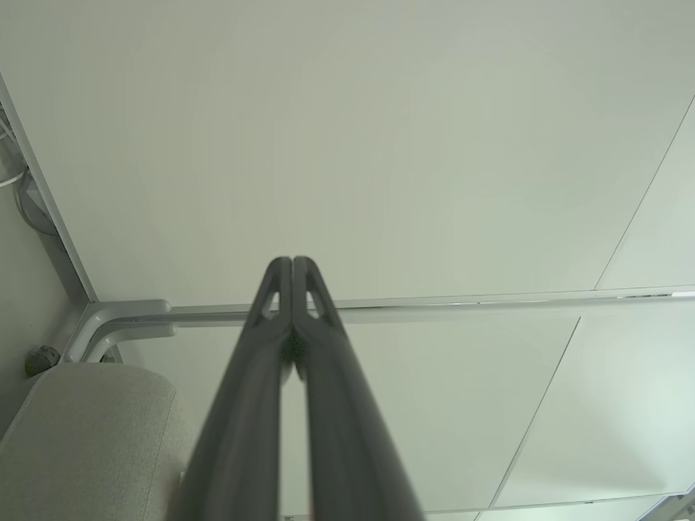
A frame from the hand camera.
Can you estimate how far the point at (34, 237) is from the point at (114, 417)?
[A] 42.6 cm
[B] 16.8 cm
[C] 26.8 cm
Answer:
[A] 42.6 cm
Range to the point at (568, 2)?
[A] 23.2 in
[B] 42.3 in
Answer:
[A] 23.2 in
